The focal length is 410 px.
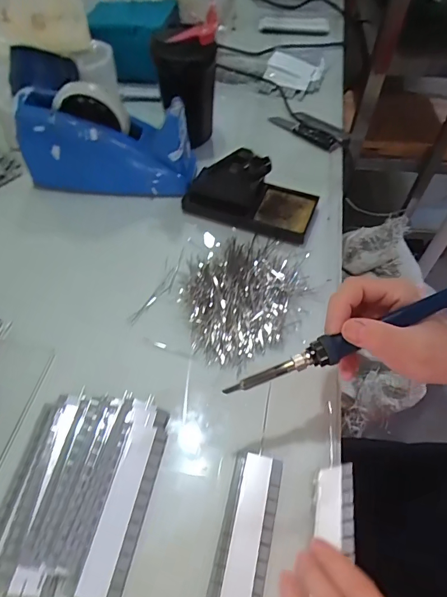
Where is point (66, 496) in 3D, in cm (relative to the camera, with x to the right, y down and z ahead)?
(-12.4, 15.5, 32.1)

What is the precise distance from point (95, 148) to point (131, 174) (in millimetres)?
51

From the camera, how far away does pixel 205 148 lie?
610 millimetres

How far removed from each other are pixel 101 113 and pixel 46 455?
14.73 inches

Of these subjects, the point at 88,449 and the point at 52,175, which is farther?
the point at 52,175

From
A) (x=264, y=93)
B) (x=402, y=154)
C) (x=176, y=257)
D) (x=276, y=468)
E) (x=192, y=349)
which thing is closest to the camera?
(x=276, y=468)

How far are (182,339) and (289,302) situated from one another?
12.1cm

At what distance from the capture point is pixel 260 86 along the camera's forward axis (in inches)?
26.73

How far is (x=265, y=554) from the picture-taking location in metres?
0.307

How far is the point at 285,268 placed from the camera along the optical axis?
0.468 meters

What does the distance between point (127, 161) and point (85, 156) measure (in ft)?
0.168

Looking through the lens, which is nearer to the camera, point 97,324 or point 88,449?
point 88,449

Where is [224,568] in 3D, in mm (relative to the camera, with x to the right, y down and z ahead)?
(1, 200, 303)

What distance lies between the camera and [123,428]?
0.355 metres

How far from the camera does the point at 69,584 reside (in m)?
0.290

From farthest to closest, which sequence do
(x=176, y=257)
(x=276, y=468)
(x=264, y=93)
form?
1. (x=264, y=93)
2. (x=176, y=257)
3. (x=276, y=468)

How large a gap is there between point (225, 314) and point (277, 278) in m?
0.079

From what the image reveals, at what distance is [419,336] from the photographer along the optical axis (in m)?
0.301

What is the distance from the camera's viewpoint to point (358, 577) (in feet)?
0.838

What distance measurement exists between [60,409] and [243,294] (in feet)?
0.673

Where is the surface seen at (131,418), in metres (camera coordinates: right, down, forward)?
(-0.081, 0.105, 0.360)

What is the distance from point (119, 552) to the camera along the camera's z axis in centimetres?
30.3

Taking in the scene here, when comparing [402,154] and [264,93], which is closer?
[264,93]
